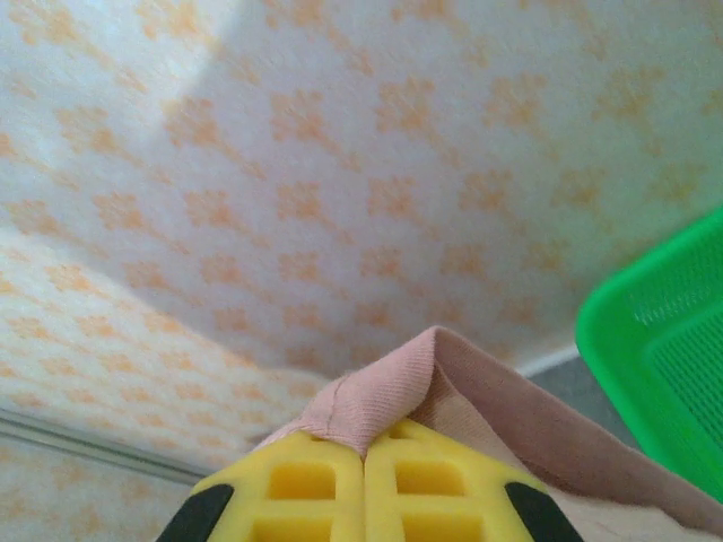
Of the point at (59, 297) and the point at (557, 113), the one in front from the camera's view is the point at (557, 113).
Between the point at (225, 363) and the point at (480, 112), the lens is nearest to the point at (480, 112).
The range from the camera to the point at (699, 182) is 430mm.
The distance from the camera to the point at (41, 225) is 467mm.
